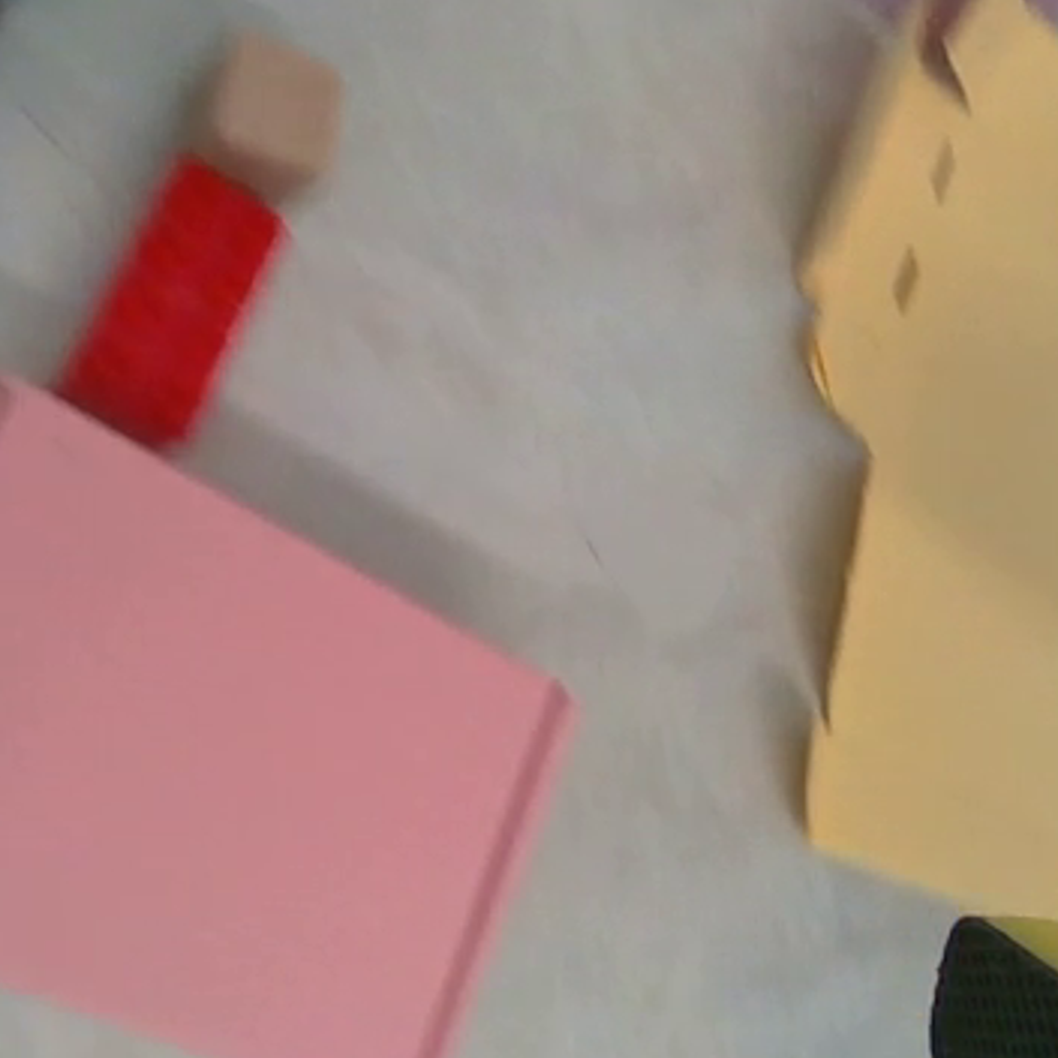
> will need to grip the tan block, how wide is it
3.4 centimeters.
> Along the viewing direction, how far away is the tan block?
28.1 centimeters.
